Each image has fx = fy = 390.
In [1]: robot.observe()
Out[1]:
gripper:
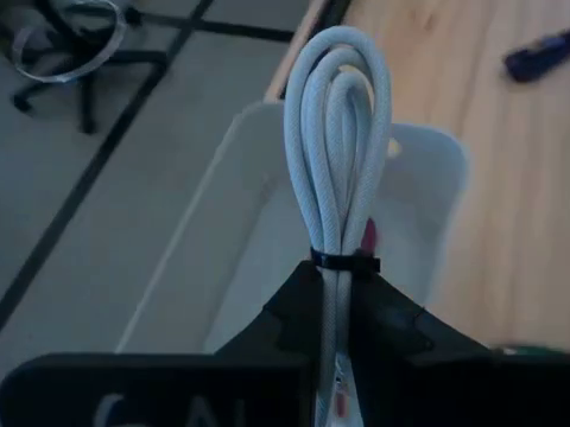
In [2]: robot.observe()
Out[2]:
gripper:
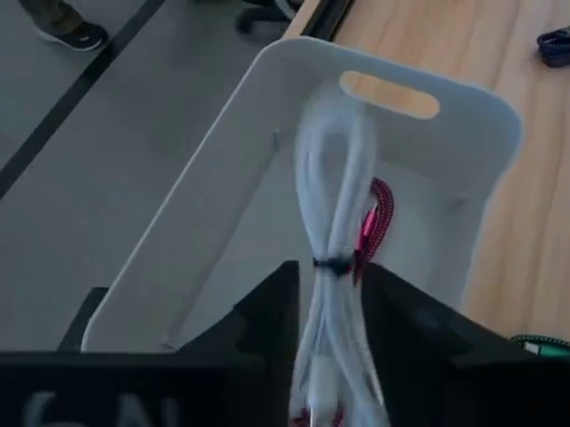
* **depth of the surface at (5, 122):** 1.4 m
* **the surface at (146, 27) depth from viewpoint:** 1.5 m
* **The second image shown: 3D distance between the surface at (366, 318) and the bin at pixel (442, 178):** 0.2 m
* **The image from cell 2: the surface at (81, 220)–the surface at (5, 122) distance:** 0.5 m
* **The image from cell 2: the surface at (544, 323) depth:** 0.2 m
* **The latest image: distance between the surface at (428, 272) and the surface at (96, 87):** 1.5 m
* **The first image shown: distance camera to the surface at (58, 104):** 1.7 m
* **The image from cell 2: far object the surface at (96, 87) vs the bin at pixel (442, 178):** the surface at (96, 87)
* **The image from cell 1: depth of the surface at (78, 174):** 1.5 m
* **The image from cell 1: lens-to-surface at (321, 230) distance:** 0.1 m
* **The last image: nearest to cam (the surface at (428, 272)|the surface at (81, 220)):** the surface at (428, 272)
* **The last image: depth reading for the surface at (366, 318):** 0.1 m
